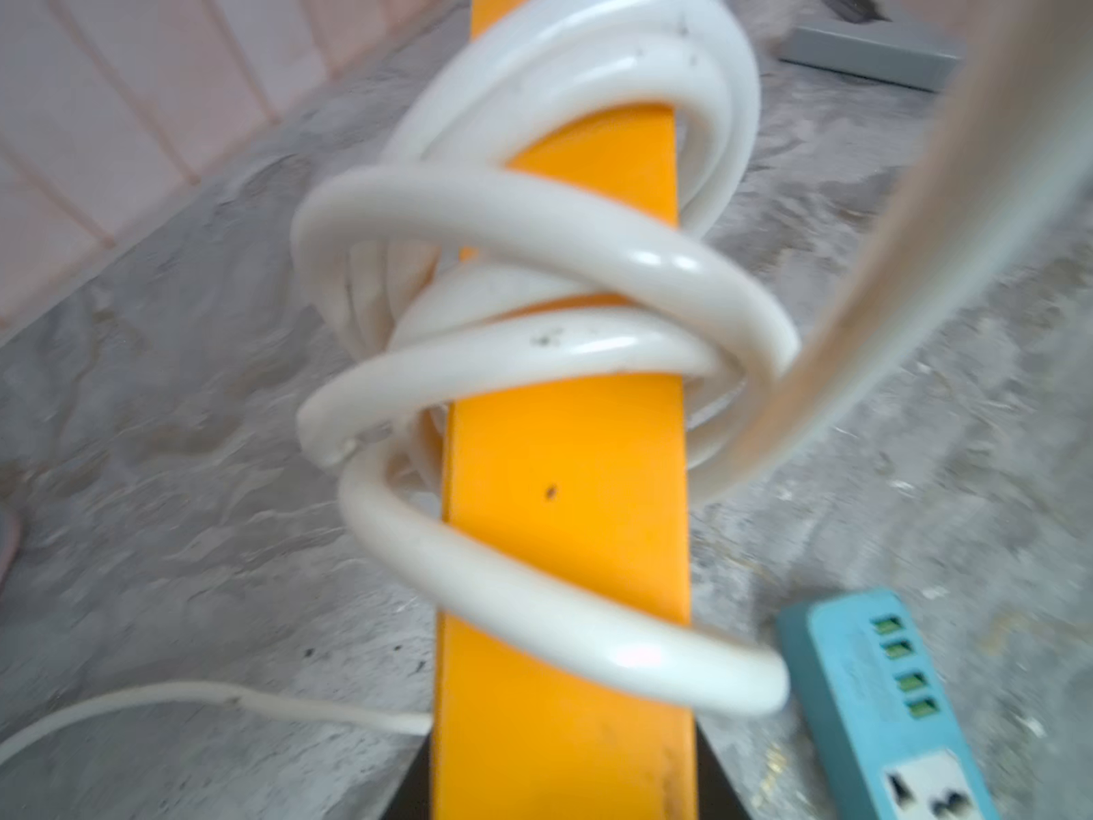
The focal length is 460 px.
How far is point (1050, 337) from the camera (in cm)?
30.2
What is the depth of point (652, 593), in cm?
5.7
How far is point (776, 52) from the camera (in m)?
0.39
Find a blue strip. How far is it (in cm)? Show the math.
Position in the image: (884, 704)
Endpoints: (813, 742), (945, 695)
Size in pixels = √((945 - 813)² + (742 - 695)²) = 140 px
Actual size ≈ 5.8 cm
Distance = focal length × actual size / size in pixels = 460 × 5.8 / 140 = 19.1 cm
